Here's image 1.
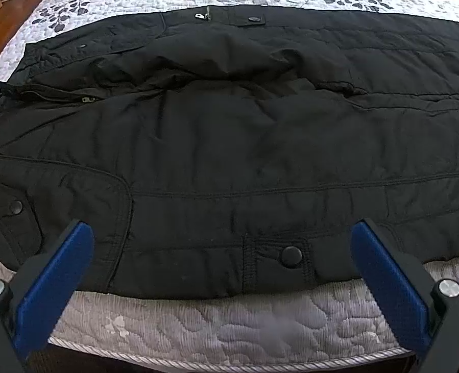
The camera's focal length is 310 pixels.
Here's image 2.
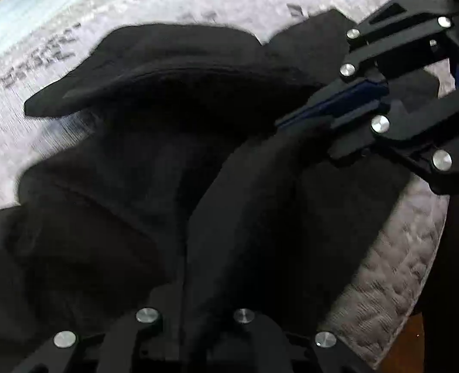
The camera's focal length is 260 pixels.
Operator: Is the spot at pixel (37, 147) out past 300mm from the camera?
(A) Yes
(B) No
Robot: (B) No
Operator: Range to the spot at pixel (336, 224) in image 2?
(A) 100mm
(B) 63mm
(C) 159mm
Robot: (C) 159mm
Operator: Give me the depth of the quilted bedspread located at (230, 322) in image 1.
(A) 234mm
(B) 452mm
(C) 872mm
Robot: (A) 234mm
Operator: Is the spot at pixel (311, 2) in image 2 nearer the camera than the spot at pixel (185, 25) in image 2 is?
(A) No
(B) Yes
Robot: (A) No
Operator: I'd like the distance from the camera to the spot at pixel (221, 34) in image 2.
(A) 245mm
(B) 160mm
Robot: (A) 245mm
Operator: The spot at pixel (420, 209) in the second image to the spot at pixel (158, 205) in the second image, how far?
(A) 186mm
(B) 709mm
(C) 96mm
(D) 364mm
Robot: (A) 186mm
